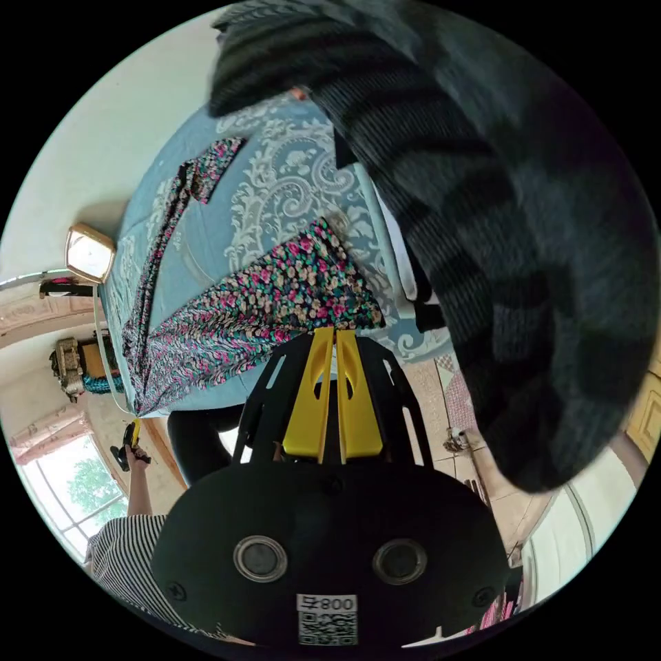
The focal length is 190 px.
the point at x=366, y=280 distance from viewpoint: 0.207 m
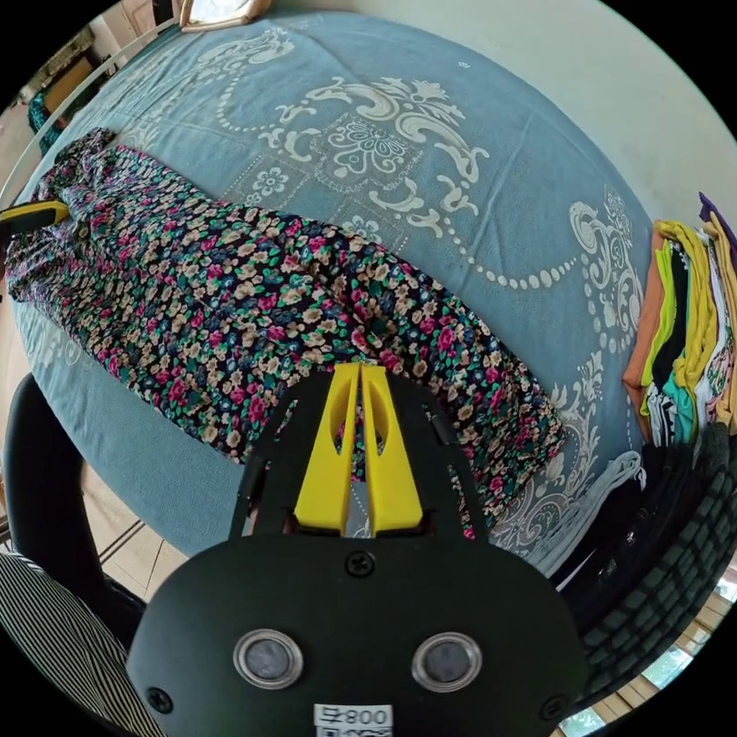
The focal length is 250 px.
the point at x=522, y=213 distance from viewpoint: 0.200 m
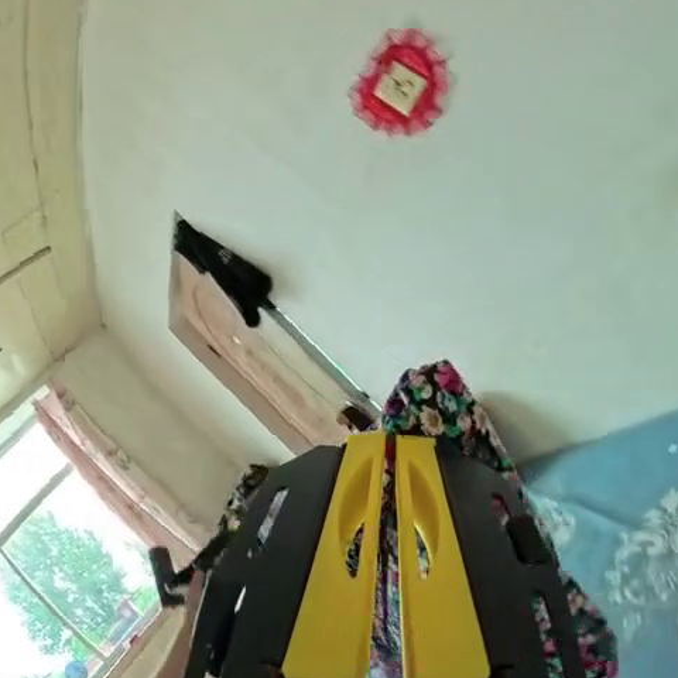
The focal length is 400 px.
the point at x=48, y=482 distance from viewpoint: 2.508 m
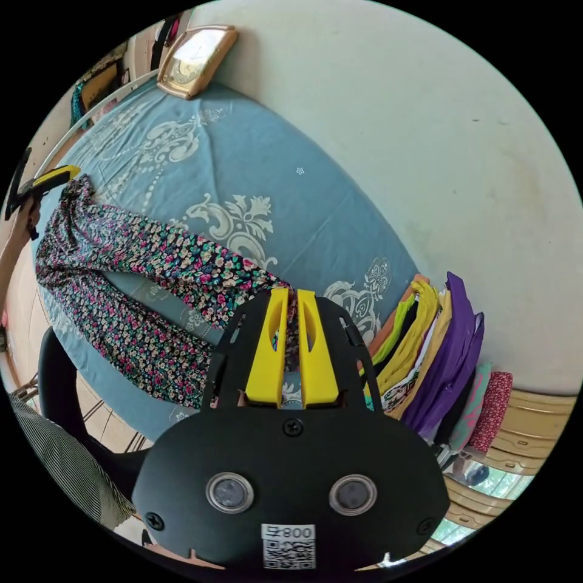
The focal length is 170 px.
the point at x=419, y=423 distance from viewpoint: 0.181 m
